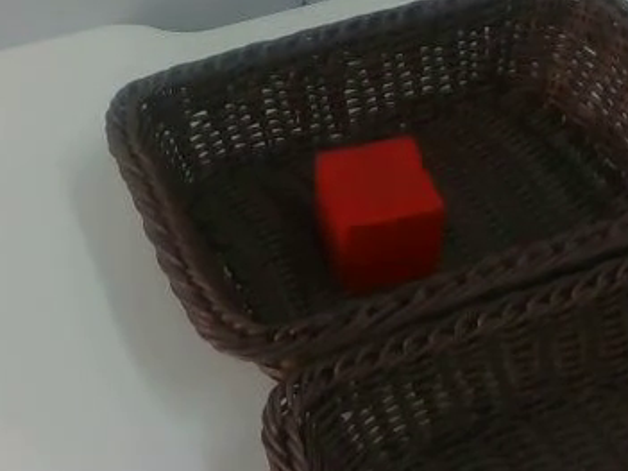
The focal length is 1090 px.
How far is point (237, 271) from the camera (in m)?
0.552
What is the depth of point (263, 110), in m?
0.588
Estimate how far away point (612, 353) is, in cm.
50.7
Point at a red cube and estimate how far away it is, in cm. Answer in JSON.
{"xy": [376, 196], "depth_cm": 51.2}
